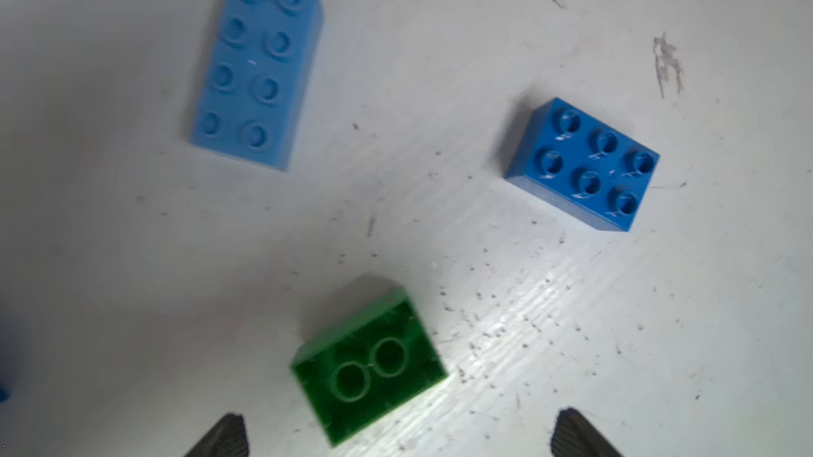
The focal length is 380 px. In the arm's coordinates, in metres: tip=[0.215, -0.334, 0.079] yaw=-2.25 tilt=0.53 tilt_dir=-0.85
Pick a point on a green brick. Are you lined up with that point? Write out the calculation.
Green brick: at (371, 362)
Spot straight below the gripper: (381, 366)
Offset right in the image ≈ -0.004 m
Offset up in the image ≈ 0.002 m
Image right, in the arm's axes = (cos(yaw), sin(yaw)) = (cos(-2.25), sin(-2.25)) = (-0.628, -0.778)
Image up, in the arm's axes = (-sin(yaw), cos(yaw)) = (0.778, -0.628)
Move = offset right × image right + offset up × image up = -0.004 × (-0.628, -0.778) + 0.002 × (0.778, -0.628) = (0.004, 0.002) m
Target = tip + move = (0.215, -0.334) + (0.004, 0.002) = (0.219, -0.332) m
Distance to move = √(0.004² + 0.002²) = 0.004 m
Lined up (within 0.02 m)? 0.004 < 0.02, so yes
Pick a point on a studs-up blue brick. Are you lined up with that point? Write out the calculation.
Studs-up blue brick: at (580, 164)
Spot straight below the gripper: (381, 366)
Offset right in the image ≈ 0.076 m
Offset up in the image ≈ 0.069 m
Image right, in the arm's axes = (cos(yaw), sin(yaw)) = (cos(-2.25), sin(-2.25)) = (-0.628, -0.778)
Image up, in the arm's axes = (-sin(yaw), cos(yaw)) = (0.778, -0.628)
Move = offset right × image right + offset up × image up = 0.076 × (-0.628, -0.778) + 0.069 × (0.778, -0.628) = (0.006, -0.102) m
Target = tip + move = (0.215, -0.334) + (0.006, -0.102) = (0.221, -0.436) m
Distance to move = √(0.006² + (-0.102)²) = 0.102 m
Lined up (within 0.02 m)? 0.102 ≥ 0.02, so no
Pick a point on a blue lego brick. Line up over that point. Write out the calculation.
Blue lego brick: at (272, 12)
Spot straight below the gripper: (381, 366)
Offset right in the image ≈ -0.040 m
Offset up in the image ≈ 0.121 m
Image right, in the arm's axes = (cos(yaw), sin(yaw)) = (cos(-2.25), sin(-2.25)) = (-0.628, -0.778)
Image up, in the arm's axes = (-sin(yaw), cos(yaw)) = (0.778, -0.628)
Move = offset right × image right + offset up × image up = -0.040 × (-0.628, -0.778) + 0.121 × (0.778, -0.628) = (0.119, -0.045) m
Target = tip + move = (0.215, -0.334) + (0.119, -0.045) = (0.334, -0.379) m
Distance to move = √(0.119² + (-0.045)²) = 0.127 m
Lined up to begin with (within 0.02 m)? 0.127 ≥ 0.02, so no
